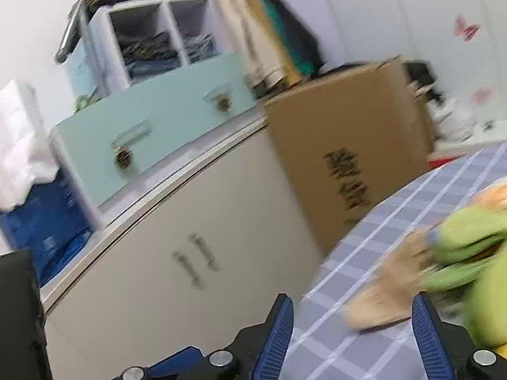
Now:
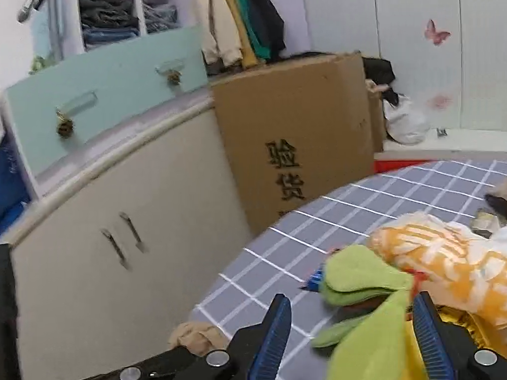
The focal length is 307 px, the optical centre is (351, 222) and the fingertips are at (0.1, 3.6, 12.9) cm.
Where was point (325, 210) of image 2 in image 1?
[410, 197]
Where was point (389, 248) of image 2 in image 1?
[492, 206]
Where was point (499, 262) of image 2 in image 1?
out of view
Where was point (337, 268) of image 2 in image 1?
[451, 230]
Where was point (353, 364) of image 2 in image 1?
[501, 291]
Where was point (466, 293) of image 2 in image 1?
out of view
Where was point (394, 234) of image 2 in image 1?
[493, 195]
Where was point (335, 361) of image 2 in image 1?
[480, 294]
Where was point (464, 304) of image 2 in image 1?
out of view
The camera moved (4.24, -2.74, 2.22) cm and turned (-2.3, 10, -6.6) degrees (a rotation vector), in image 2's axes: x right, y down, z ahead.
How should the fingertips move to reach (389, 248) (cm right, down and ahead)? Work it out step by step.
In image 1: (492, 206)
Lens distortion: too large to triangulate
Depth: about 19.3 cm
Right of the camera = (x - centre x) * depth / focal length = (389 - 351) * 19.3 / 307 = 2.4 cm
Down from the camera = (y - centre y) * depth / focal length = (248 - 222) * 19.3 / 307 = 1.6 cm
Offset = (right, down, depth) - fingertips = (2.4, 1.6, 19.3) - (0.1, 3.6, 12.9) = (2.3, -2.0, 6.4) cm
Between the fingers? no
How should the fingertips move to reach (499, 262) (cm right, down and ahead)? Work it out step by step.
In image 1: out of view, so can't triangulate
Depth: about 15.7 cm
Right of the camera: about 8.3 cm
Down from the camera: about 2.3 cm
Offset = (right, down, depth) - fingertips = (8.3, 2.3, 15.7) - (0.1, 3.6, 12.9) = (8.2, -1.3, 2.8) cm
Between the fingers? no
